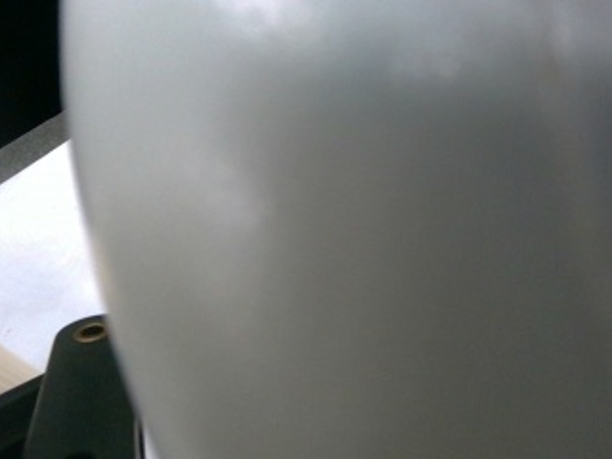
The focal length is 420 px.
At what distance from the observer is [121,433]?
50 millimetres

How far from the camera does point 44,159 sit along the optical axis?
16.81 inches

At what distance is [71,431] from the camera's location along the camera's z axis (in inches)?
1.95

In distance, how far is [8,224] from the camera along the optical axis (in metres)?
0.37

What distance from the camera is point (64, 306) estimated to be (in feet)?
1.08

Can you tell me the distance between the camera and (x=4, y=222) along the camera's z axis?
376mm

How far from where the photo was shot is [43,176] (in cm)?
41.2

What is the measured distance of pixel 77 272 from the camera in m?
0.35

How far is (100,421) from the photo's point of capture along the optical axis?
0.05m
